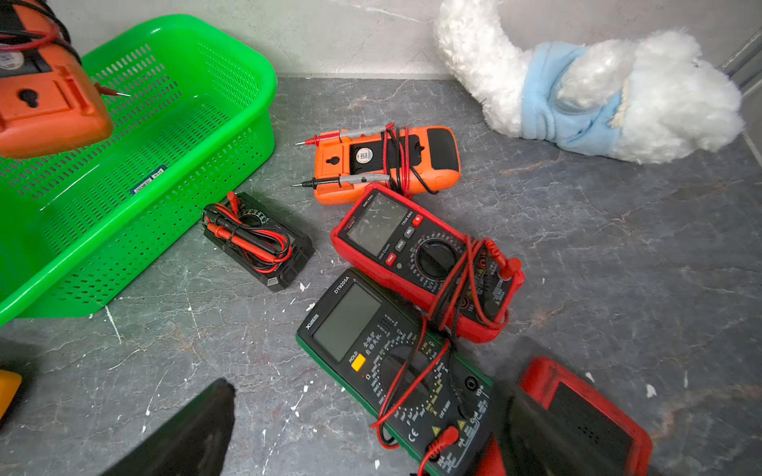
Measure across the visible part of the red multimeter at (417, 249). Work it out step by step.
Real span ≈ 16.7 cm
Edges: (355, 204), (507, 315)
Span in pixels = √((507 − 355)² + (315 − 204)²) = 188 px
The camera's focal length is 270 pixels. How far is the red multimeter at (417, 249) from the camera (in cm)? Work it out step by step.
Depth = focal length × real span ÷ span in pixels = 270 × 16.7 ÷ 188 = 24.0 cm
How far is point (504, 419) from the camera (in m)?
0.09
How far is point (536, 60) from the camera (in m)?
0.28
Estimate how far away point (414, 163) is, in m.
0.30
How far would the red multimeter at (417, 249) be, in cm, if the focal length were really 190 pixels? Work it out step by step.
Depth = focal length × real span ÷ span in pixels = 190 × 16.7 ÷ 188 = 16.9 cm
